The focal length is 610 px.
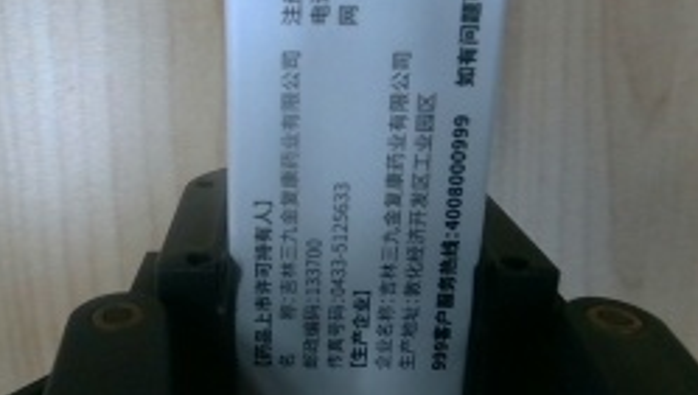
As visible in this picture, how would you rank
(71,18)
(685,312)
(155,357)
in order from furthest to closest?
(685,312) → (71,18) → (155,357)

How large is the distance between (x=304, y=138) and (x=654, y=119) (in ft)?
0.405

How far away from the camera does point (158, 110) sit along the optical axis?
0.147 m

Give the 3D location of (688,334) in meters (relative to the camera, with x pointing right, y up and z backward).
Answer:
(0.094, -0.039, -0.184)

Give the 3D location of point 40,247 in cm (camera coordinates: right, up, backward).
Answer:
(-8.3, -1.4, -15.4)

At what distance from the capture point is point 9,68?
0.458 ft

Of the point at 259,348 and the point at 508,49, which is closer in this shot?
the point at 259,348

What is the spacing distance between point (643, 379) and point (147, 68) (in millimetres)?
122

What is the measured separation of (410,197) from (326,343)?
0.022 meters

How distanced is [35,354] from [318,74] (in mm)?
140

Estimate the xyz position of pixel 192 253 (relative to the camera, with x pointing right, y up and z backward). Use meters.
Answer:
(-0.021, -0.007, -0.078)

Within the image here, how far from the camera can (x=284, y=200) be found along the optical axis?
74 mm

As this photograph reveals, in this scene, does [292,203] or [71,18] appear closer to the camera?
[292,203]

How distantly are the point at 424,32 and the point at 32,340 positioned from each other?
147 millimetres

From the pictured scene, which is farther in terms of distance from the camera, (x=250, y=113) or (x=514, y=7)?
(x=514, y=7)

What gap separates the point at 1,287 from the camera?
156mm

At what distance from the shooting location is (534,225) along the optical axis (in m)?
0.169

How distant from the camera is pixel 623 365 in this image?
68mm

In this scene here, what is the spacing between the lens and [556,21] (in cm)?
15.3

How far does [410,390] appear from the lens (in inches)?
3.25

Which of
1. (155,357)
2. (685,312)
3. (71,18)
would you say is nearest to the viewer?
(155,357)

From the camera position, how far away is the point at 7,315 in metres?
0.159
